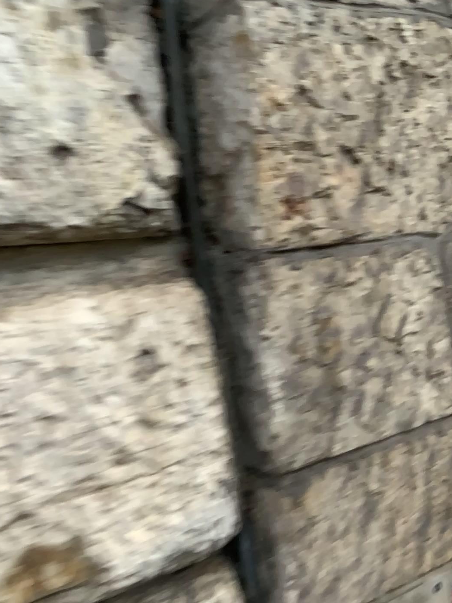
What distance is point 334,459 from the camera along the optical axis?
100cm

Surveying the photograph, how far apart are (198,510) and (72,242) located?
39cm

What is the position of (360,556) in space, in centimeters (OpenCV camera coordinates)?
(20, 38, 104)

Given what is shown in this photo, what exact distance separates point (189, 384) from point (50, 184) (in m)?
0.31

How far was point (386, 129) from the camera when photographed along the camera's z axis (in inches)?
40.1

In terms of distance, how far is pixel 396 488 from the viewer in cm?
108

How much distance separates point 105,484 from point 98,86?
492 mm

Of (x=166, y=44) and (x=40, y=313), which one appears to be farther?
(x=166, y=44)

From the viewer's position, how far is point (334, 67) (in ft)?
3.13

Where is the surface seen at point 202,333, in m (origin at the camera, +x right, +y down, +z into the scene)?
(-0.03, 0.04, 0.92)

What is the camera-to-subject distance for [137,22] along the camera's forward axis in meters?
0.96

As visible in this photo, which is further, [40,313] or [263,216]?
[263,216]

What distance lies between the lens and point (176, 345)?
893 millimetres

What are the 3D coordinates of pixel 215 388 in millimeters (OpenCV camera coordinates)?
(-15, 117, 934)

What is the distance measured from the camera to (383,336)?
40.9 inches

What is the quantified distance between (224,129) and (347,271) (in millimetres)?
266

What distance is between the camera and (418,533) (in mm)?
1116

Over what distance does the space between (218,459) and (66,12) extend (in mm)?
605

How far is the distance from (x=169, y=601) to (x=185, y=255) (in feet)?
1.55

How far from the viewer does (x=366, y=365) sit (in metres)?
1.02
